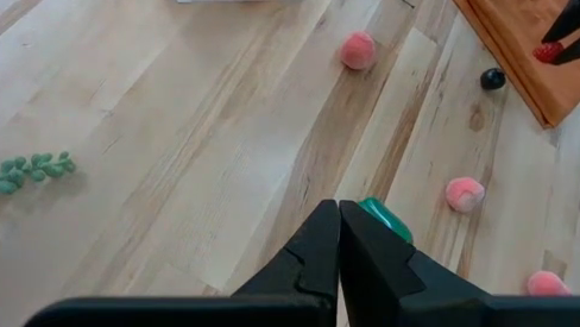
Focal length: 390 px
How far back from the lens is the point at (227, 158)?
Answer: Around 11.8 in.
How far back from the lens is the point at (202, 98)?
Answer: Around 12.1 in.
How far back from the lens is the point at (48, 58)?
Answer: Around 11.0 in.
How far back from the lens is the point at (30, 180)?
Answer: Around 10.0 in.
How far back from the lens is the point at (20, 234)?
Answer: Around 9.6 in.
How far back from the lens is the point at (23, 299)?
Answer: Around 9.3 in.
